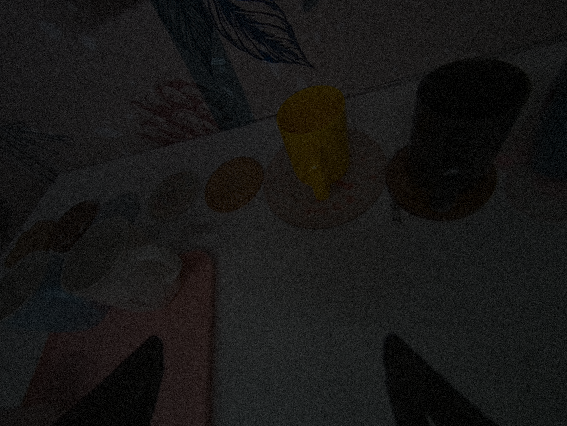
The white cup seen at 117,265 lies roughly 20.6 cm from the fingertips.
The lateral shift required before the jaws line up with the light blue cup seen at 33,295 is 26.4 cm to the left.
